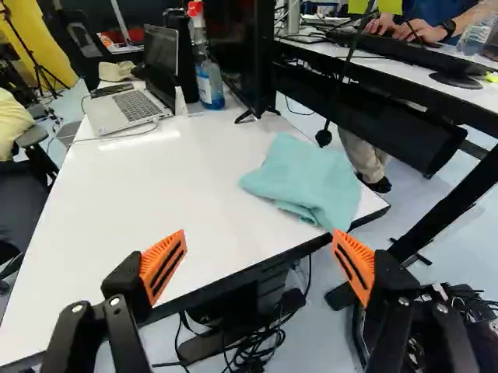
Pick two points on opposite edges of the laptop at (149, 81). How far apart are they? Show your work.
Physical size: about 30.4 cm
Endpoints: (112, 132), (177, 45)
Size in the image = sqrt((177 - 112)^2 + (132 - 45)^2) = 109 px
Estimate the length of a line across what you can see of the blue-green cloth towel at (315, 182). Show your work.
Physical size: about 20.0 cm
Endpoints: (266, 160), (358, 202)
Size in the image = sqrt((358 - 266)^2 + (202 - 160)^2) = 101 px
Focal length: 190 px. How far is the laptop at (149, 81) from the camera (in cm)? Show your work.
Distance = focal length * physical size / size in the image = 190 * 30.4 / 109 = 53.0 cm
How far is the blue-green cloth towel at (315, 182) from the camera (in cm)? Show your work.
Distance = focal length * physical size / size in the image = 190 * 20.0 / 101 = 37.6 cm
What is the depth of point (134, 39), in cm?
175.0
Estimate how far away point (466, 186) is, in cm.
43.0
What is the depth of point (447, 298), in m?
0.741
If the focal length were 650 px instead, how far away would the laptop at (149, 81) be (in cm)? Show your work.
Distance = focal length * physical size / size in the image = 650 * 30.4 / 109 = 181.3 cm
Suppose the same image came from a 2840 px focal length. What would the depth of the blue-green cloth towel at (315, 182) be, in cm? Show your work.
Distance = focal length * physical size / size in the image = 2840 * 20.0 / 101 = 562.4 cm
